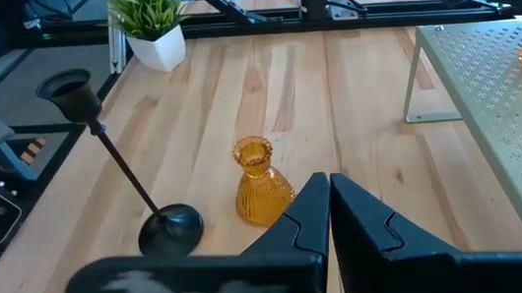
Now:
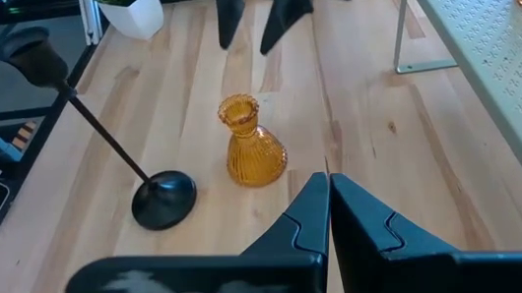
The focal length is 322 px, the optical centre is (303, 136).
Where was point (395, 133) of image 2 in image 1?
[402, 182]
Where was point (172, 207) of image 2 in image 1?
[179, 242]
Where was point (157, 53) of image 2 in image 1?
[176, 86]
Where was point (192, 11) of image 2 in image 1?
[213, 48]
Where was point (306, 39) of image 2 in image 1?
[320, 83]
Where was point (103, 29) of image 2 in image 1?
[127, 59]
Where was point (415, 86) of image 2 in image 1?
[423, 136]
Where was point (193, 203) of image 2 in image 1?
[199, 238]
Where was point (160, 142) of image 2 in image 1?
[171, 173]
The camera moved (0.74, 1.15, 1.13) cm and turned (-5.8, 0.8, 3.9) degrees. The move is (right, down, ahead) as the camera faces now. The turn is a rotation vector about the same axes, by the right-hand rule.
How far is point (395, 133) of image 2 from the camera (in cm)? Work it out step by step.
Match in image 1: (402, 182)
Lens distortion: small
With the camera's turn undone = (402, 182) rotated by (5.8, -0.8, -3.9) degrees = (398, 142)
Parallax in y = 142 - 133 = 9 px, too small to triangulate
Depth: about 37.7 cm
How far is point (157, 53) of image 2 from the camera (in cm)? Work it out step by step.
Match in image 1: (176, 86)
Lens distortion: small
With the camera's turn undone = (176, 86) rotated by (5.8, -0.8, -3.9) degrees = (164, 61)
Parallax in y = 61 - 53 = 8 px, too small to triangulate
Depth: about 52.2 cm
